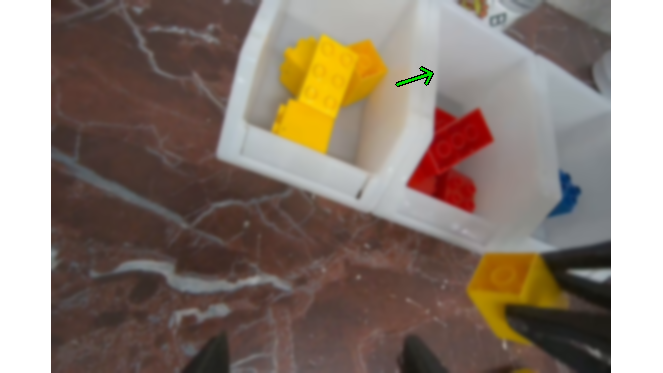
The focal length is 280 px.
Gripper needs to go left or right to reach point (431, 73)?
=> Right.
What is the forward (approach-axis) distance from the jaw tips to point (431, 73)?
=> 161 mm.
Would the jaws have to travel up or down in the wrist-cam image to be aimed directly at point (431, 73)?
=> Up.
